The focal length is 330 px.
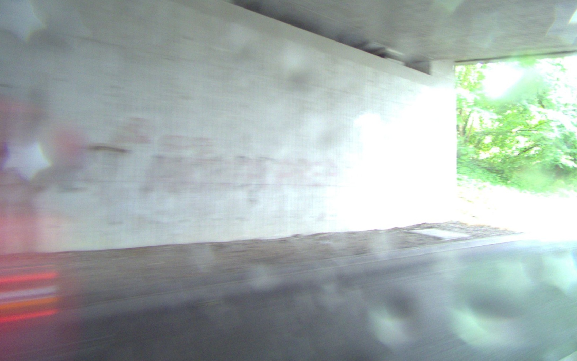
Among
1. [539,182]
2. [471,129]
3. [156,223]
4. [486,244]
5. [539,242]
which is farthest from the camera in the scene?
[471,129]

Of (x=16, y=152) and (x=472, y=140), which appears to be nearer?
(x=16, y=152)

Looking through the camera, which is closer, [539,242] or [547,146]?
[539,242]

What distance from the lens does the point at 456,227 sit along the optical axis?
9.18 m

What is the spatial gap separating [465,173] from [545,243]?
8.49 metres

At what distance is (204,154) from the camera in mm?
6998

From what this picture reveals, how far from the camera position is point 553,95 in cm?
1352

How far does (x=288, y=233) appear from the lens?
802 cm

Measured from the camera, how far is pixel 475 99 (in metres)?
14.2

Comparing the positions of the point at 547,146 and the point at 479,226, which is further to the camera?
the point at 547,146

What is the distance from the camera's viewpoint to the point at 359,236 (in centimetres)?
772

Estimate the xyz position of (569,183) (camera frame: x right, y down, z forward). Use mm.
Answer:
(14601, 133, 17223)

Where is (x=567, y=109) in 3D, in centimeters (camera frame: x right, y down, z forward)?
(1224, -299, 1449)

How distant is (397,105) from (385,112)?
572 millimetres

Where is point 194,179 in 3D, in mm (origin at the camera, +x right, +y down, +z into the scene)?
(-1928, -27, 6861)

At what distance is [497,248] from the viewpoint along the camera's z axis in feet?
23.5

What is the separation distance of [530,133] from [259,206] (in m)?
15.9

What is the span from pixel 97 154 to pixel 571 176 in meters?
21.6

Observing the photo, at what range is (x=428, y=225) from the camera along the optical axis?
9405 millimetres

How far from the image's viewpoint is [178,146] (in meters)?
6.73

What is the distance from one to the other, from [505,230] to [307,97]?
6083 mm

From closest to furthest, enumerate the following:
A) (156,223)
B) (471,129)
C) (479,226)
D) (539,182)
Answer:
(156,223) < (479,226) < (539,182) < (471,129)

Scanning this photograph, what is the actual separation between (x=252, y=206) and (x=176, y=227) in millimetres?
1698
